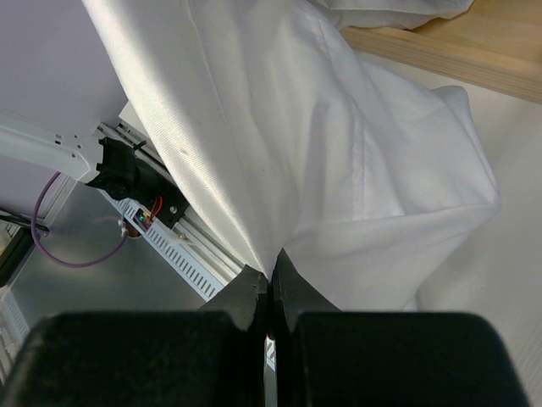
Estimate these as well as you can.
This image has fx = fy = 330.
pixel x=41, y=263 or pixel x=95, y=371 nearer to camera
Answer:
Pixel x=95, y=371 is nearer the lens.
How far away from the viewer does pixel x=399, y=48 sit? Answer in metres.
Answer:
Maybe 0.484 m.
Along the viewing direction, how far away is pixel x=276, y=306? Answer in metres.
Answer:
Roughly 0.081 m from the viewpoint.
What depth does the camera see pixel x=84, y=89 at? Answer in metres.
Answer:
Estimated at 0.774 m.
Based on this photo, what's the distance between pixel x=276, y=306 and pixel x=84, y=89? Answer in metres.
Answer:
~0.878 m
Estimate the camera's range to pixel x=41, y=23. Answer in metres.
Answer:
Roughly 0.658 m.
